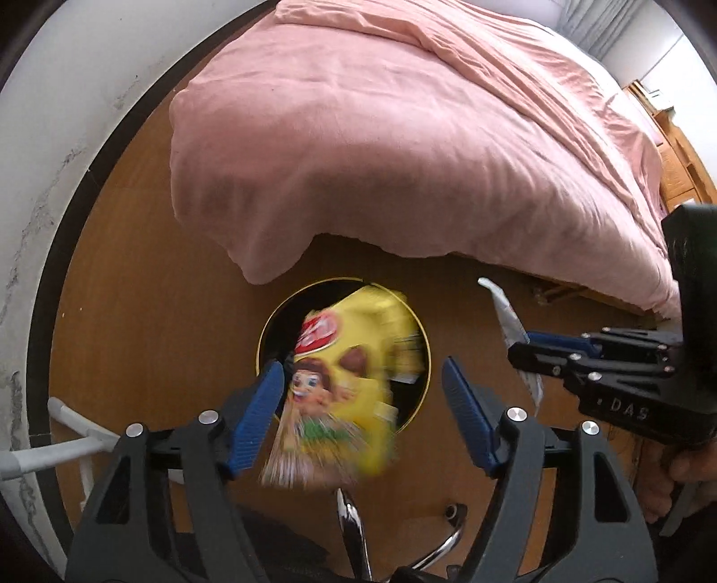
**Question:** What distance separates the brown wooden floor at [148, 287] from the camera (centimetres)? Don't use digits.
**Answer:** fifty-two centimetres

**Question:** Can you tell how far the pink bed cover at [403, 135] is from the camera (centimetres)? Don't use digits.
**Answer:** twenty-four centimetres

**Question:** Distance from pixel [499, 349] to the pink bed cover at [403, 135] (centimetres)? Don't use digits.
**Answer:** sixty-five centimetres

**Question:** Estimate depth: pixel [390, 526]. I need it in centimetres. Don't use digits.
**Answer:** fifty centimetres

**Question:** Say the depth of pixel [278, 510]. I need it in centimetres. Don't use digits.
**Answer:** forty-six centimetres

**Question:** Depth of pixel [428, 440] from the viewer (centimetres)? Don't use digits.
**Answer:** fifty-eight centimetres

